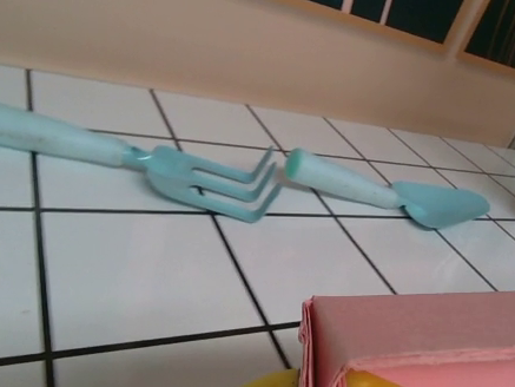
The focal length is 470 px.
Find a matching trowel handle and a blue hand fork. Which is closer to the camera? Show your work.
Matching trowel handle: at (308, 169), depth ~ 35.0 cm
Blue hand fork: at (177, 174), depth ~ 31.8 cm
Comparison: 31.8 < 35.0
Answer: blue hand fork
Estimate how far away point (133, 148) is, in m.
0.30
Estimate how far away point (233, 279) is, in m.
0.26
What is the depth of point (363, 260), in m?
0.33
